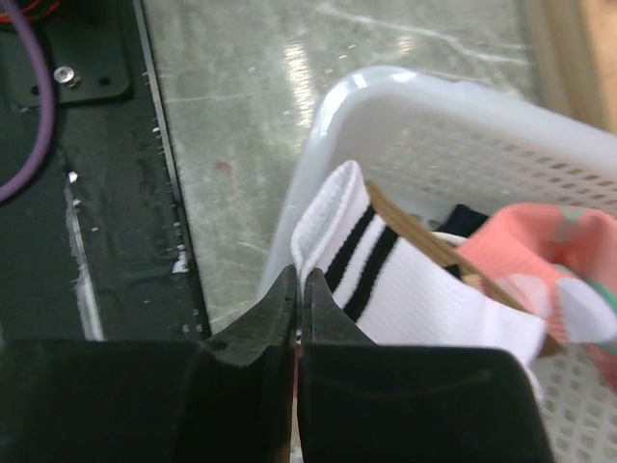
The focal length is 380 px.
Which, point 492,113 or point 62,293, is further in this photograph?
point 62,293

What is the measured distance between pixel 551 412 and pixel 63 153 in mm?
384

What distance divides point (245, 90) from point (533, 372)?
0.305 metres

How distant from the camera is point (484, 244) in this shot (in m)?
0.234

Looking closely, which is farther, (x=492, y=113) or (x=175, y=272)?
(x=175, y=272)

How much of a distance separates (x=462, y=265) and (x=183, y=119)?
0.202 m

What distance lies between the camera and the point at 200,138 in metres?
0.260

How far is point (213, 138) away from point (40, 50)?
0.384 feet

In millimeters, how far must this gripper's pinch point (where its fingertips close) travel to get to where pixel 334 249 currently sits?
20

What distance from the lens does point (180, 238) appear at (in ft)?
0.839

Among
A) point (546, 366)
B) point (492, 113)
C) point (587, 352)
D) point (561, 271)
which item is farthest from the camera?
point (546, 366)

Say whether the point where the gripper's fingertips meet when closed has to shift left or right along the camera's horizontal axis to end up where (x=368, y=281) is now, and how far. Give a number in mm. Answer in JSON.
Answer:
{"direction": "right", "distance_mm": 29}

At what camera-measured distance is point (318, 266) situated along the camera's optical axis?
150 millimetres

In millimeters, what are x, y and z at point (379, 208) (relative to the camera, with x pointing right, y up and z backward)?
(38, 12, -227)

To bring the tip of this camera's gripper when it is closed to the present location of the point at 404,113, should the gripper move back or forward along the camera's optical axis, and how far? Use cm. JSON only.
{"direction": "forward", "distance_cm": 3.5}

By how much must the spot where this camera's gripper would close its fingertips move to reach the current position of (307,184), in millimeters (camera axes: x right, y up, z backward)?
(1, 38, -15)

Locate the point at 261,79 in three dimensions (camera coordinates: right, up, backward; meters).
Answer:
(-0.038, 0.106, -0.267)

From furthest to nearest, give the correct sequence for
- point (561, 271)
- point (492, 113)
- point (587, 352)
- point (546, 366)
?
1. point (546, 366)
2. point (587, 352)
3. point (561, 271)
4. point (492, 113)

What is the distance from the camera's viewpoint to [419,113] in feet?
0.602

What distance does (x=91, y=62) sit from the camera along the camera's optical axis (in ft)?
0.798

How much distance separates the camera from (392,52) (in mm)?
283

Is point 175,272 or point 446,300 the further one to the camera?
point 175,272

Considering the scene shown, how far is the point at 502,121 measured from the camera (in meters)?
0.181

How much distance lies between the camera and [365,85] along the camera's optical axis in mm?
169

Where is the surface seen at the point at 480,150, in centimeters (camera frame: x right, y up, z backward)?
(8.8, 4.2, -20.3)

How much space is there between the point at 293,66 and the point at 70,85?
0.147 m

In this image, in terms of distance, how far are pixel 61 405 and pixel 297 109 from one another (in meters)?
0.260
